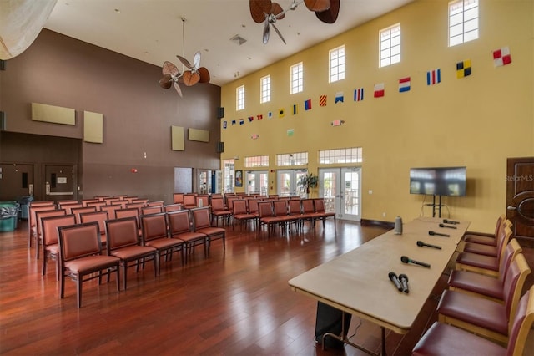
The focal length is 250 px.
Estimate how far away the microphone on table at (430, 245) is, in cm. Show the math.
Edge pixels: (416, 243), (441, 246)
Actual size parallel to the image plane: about 28.2 cm
Apparent size = sqrt((441 - 416)^2 + (246 - 243)^2) = 25 px
Depth = focal length * actual size / apparent size = 250 * 28.2 / 25 = 282.0 cm
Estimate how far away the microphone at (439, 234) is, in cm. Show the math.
Edge pixels: (428, 232), (450, 235)
Actual size parallel to the image plane: about 28.8 cm
Apparent size = sqrt((450 - 428)^2 + (235 - 232)^2) = 22 px
Depth = focal length * actual size / apparent size = 250 * 28.8 / 22 = 327.3 cm
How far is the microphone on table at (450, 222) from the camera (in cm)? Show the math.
Edge pixels: (442, 220), (459, 223)
Actual size parallel to the image plane: about 28.5 cm
Apparent size = sqrt((459 - 442)^2 + (223 - 220)^2) = 17 px
Depth = focal length * actual size / apparent size = 250 * 28.5 / 17 = 419.1 cm
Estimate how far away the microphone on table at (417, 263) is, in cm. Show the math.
Edge pixels: (400, 257), (430, 268)
Actual size parallel to the image plane: about 27.8 cm
Apparent size = sqrt((430 - 400)^2 + (268 - 257)^2) = 32 px
Depth = focal length * actual size / apparent size = 250 * 27.8 / 32 = 217.2 cm
